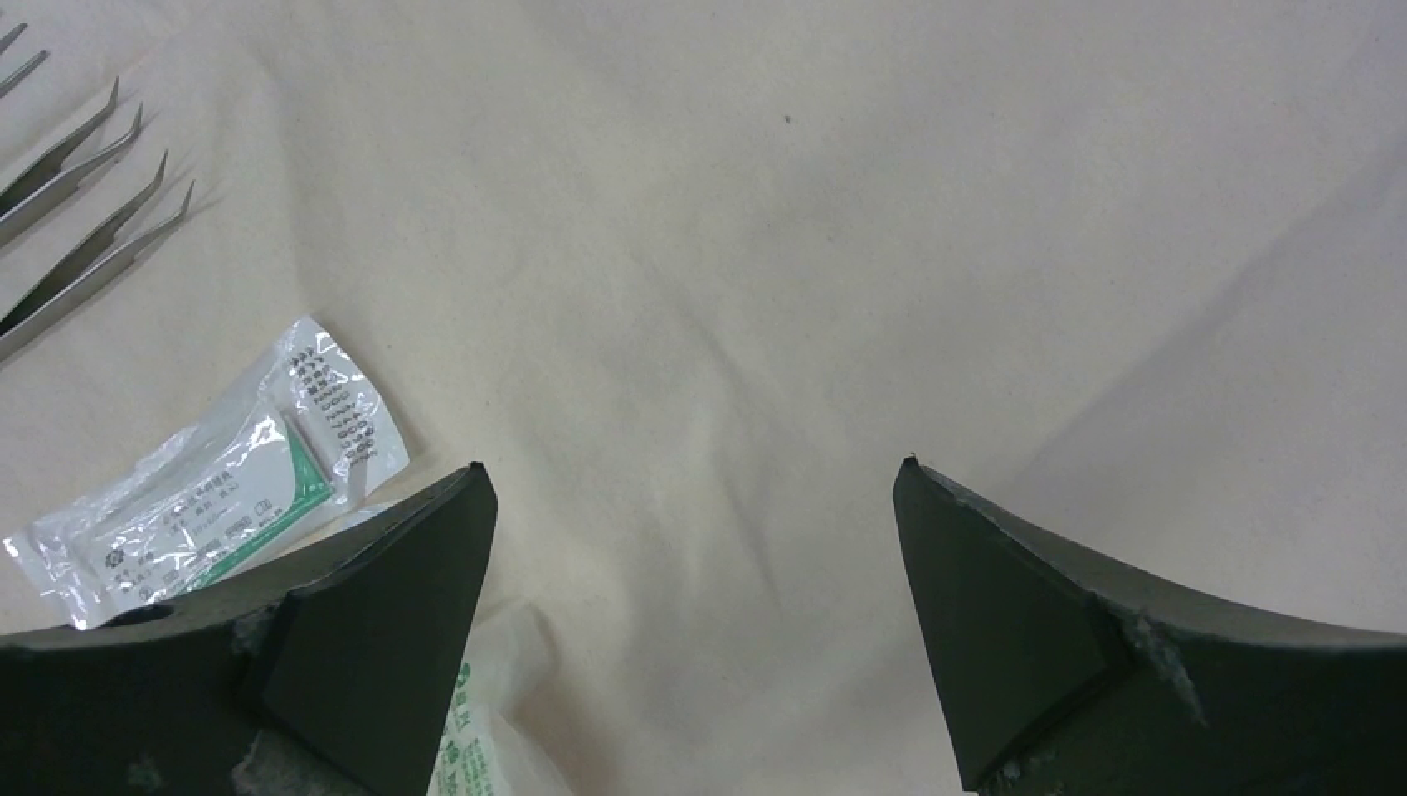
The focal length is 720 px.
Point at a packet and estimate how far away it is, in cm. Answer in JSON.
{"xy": [296, 446], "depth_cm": 23.1}
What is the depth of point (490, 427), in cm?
23.5
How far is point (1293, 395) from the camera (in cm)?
23.6
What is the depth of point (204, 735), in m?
0.063
